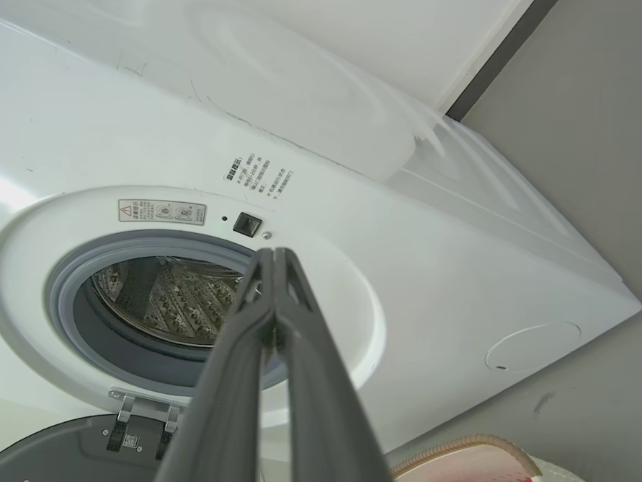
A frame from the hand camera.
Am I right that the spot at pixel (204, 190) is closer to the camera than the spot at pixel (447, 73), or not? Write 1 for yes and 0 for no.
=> 1
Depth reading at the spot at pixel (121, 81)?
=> 21.9 centimetres
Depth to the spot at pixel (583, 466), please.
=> 46.2 centimetres
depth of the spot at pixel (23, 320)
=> 39.6 centimetres
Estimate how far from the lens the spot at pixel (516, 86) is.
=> 77.6 centimetres
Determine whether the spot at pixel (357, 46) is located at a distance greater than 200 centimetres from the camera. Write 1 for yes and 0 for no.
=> 0
